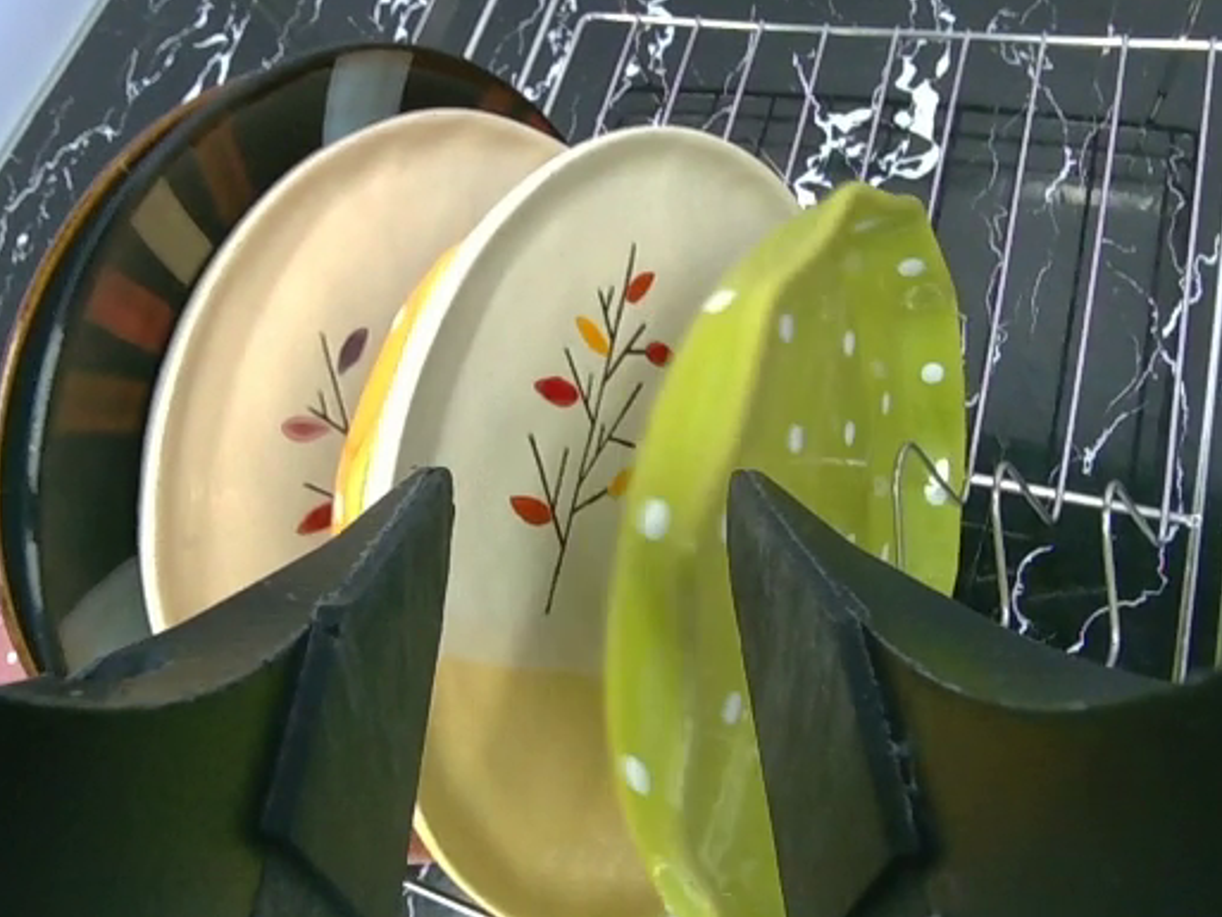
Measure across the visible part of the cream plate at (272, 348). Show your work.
Real size ≈ 14.0 cm
Opposite edges: (146, 598), (446, 109)
Size in the image = √((446 - 146)² + (598 - 109)²) = 574 px
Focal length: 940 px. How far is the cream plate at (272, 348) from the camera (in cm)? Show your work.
Distance = focal length · real size / size in the image = 940 · 14.0 / 574 = 22.9 cm
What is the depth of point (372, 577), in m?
0.099
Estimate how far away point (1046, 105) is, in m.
0.394
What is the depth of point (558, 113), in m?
0.469
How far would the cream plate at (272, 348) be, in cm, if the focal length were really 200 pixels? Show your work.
Distance = focal length · real size / size in the image = 200 · 14.0 / 574 = 4.9 cm
